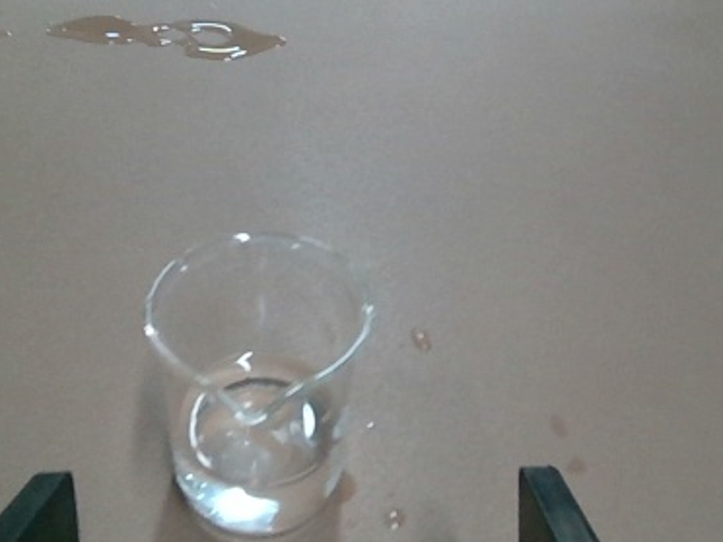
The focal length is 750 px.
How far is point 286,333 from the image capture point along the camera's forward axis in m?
0.244

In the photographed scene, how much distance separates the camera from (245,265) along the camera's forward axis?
267mm

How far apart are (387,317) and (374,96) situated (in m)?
0.150

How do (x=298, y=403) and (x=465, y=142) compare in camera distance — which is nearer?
(x=298, y=403)

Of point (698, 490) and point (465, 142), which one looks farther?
point (465, 142)

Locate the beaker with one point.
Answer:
(259, 383)

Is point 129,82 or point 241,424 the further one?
point 129,82

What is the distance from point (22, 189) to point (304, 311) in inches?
4.99

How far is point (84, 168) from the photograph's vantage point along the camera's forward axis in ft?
0.990

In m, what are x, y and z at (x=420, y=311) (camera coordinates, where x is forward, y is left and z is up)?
(0.256, -0.020, -0.013)

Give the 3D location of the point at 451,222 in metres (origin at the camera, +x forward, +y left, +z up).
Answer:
(0.293, -0.035, 0.019)

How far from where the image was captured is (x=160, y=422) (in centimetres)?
21.6

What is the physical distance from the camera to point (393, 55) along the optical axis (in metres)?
0.399

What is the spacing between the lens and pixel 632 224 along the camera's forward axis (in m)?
0.301

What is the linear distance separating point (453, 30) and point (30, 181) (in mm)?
252

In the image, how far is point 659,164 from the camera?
1.103ft

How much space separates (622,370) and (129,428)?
15.1cm

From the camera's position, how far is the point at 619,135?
13.89 inches
